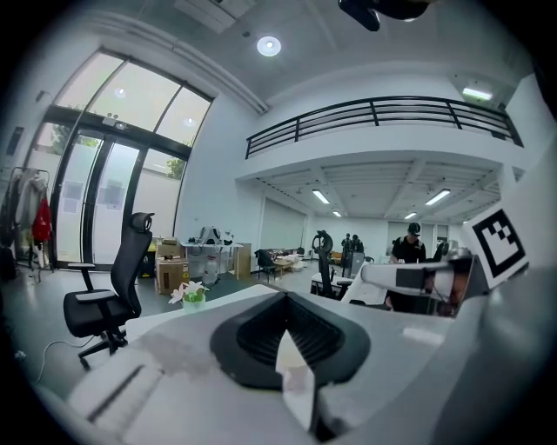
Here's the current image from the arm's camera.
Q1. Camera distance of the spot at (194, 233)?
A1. 2.36 m.

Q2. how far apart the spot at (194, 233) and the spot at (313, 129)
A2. 3.10 m.

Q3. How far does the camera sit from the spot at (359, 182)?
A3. 2.75 m.

